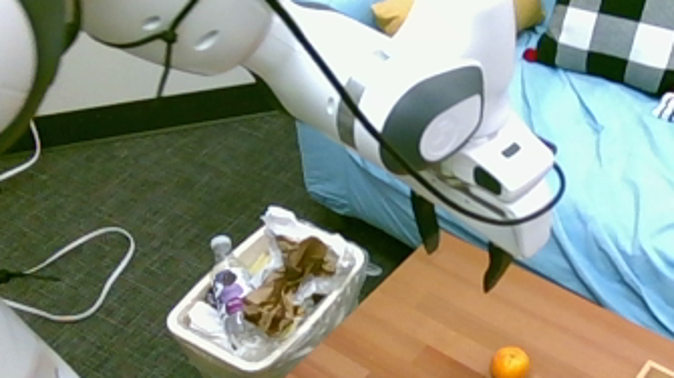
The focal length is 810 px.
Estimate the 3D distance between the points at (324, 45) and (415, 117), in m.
0.105
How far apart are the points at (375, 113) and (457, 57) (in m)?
0.080
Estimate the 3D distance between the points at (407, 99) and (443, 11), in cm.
7.9
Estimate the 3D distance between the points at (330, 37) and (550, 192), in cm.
24.7
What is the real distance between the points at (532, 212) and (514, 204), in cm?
2.1
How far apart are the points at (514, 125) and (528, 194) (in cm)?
6.5
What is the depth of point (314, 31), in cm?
65.5
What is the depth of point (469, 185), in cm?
79.1
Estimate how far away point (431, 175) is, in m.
0.823
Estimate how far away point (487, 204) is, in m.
0.784
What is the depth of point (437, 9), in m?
0.631
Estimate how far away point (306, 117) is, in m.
0.678
